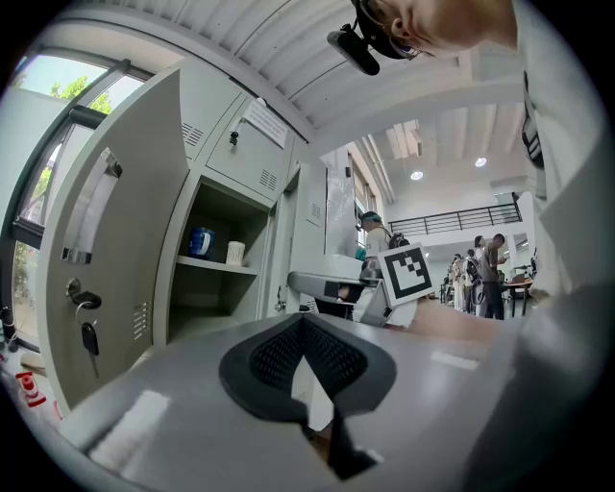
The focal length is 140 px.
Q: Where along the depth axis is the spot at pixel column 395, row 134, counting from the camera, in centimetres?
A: 351.8 cm.
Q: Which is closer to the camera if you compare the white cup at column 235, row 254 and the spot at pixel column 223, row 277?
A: The white cup at column 235, row 254.
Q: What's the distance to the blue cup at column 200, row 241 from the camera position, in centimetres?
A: 35.0 cm.
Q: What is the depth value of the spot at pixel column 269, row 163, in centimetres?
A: 49.9 cm.
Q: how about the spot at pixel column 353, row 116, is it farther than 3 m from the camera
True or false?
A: False.
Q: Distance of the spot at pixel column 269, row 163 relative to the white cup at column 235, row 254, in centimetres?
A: 35.1 cm.
